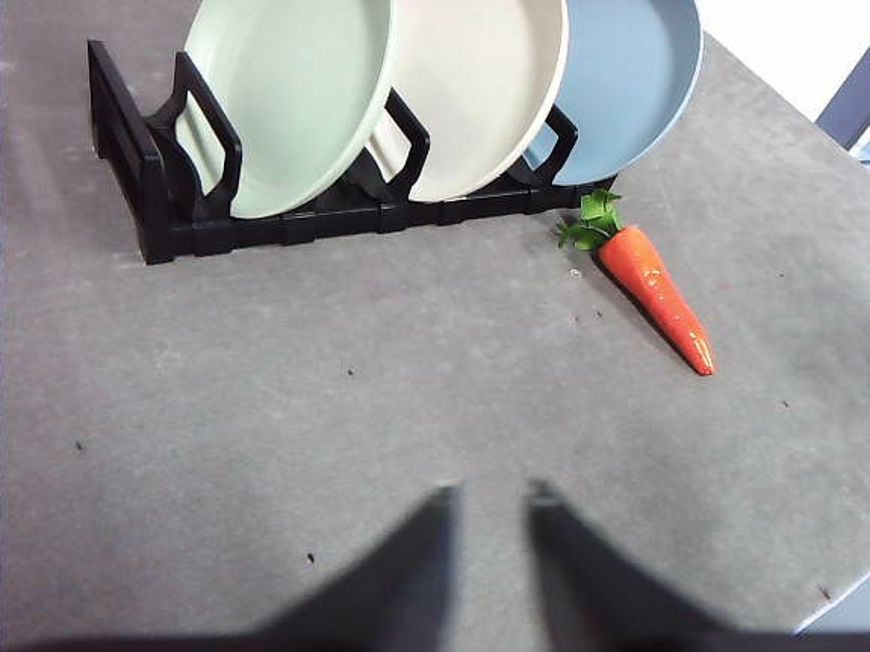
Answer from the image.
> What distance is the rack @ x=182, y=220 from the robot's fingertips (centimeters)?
36.8 cm
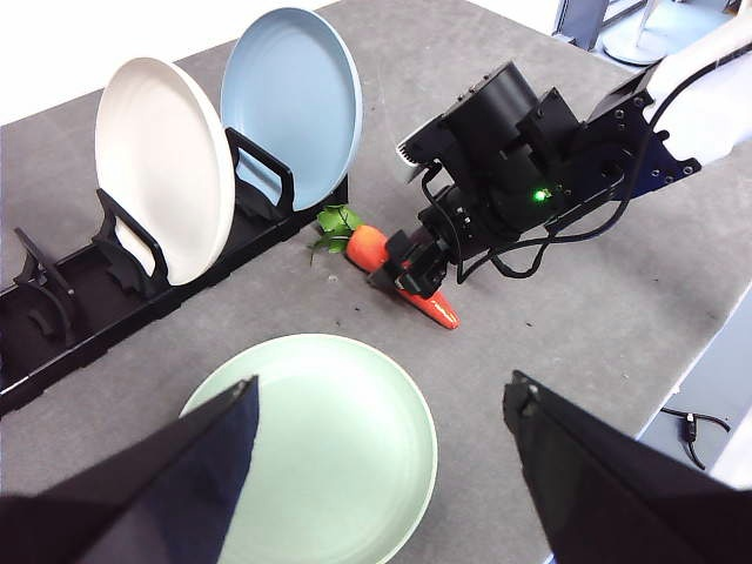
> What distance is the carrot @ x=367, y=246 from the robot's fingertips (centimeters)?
39.1 cm
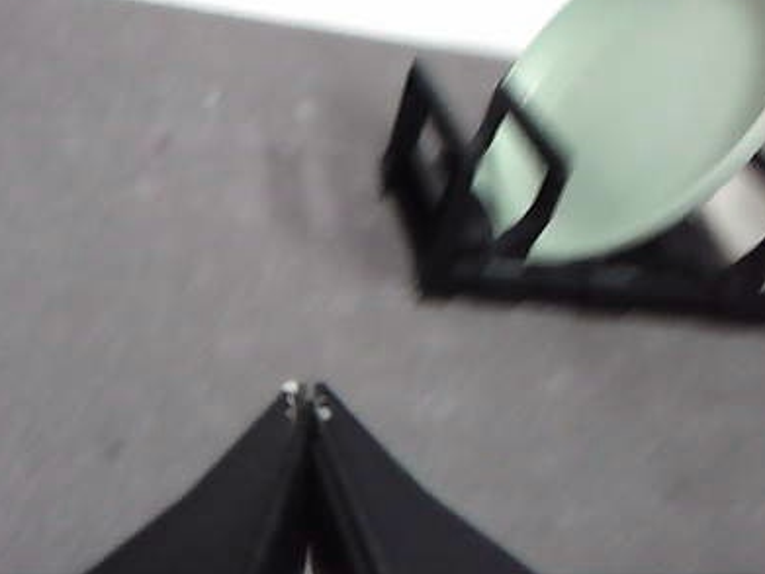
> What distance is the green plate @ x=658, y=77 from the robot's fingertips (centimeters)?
39.2 cm
